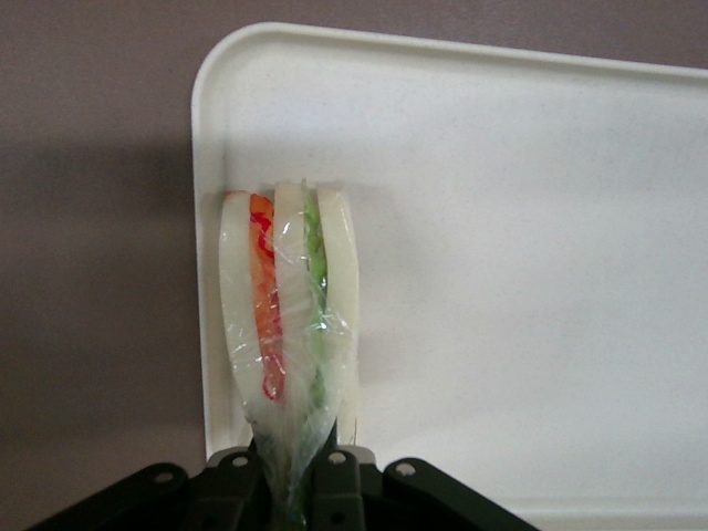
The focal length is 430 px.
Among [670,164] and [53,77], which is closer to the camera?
[53,77]

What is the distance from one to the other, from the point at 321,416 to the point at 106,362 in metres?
0.143

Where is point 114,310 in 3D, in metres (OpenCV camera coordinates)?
(-0.119, 0.019, 0.209)

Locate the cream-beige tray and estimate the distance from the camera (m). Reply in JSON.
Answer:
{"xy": [497, 221], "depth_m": 0.210}

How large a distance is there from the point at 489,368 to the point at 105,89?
0.228 m

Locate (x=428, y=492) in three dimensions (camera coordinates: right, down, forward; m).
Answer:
(0.017, 0.051, 0.098)

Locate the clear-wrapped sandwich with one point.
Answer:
[291,300]

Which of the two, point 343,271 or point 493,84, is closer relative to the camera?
point 343,271

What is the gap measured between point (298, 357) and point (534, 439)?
0.185 meters

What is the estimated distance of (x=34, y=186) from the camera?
0.615 feet

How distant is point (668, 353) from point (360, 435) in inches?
7.18

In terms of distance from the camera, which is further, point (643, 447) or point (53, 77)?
point (643, 447)

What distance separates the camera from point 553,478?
26.6 cm

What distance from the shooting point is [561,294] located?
22.5cm

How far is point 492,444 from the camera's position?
0.253 metres

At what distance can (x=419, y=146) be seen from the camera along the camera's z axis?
7.69 inches

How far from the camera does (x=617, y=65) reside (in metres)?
0.190

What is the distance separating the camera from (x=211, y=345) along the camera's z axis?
214mm

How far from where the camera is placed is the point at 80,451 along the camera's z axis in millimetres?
233
